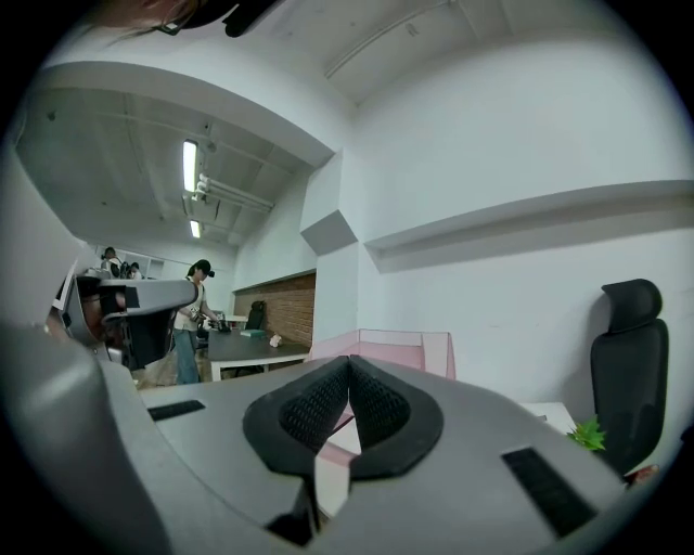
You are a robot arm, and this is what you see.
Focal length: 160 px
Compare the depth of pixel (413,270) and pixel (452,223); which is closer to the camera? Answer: Going with pixel (452,223).
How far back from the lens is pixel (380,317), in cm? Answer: 91.0 centimetres, roughly.
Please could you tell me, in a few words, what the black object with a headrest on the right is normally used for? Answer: Sitting on, usually at a desk.
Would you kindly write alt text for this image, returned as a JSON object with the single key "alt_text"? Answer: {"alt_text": "Fisheye view past a grey gripper with black fingers in a white-walled room, with a person standing at a table in the background."}
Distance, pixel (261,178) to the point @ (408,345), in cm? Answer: ~313.8 centimetres
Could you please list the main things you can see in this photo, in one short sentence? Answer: A gripper with black fingers, a person in a dark cap, a dark-topped table, a black office chair, a translucent pink container, some green leaves and ceiling lights are in view.
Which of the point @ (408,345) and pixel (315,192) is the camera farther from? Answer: Farther: pixel (315,192)
